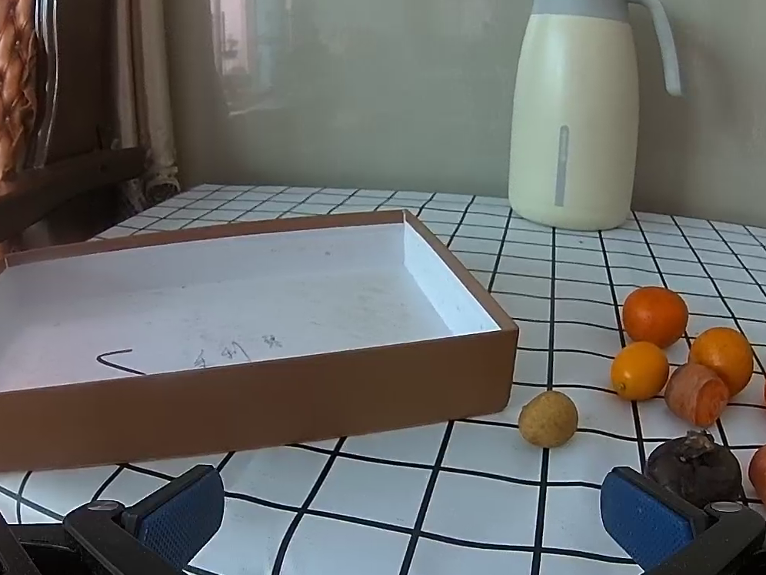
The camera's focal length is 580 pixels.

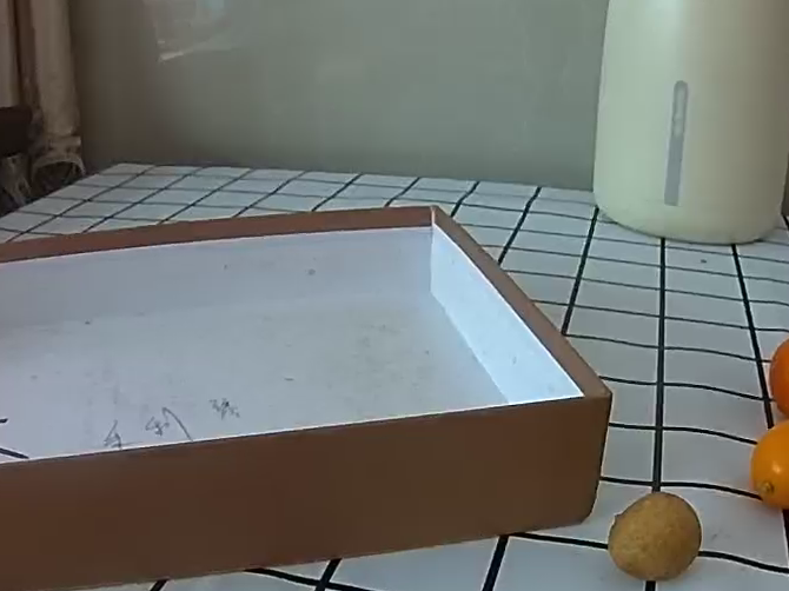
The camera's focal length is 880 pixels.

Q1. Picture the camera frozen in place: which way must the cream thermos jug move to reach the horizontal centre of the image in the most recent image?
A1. left

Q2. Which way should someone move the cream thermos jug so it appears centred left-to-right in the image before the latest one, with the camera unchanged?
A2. left

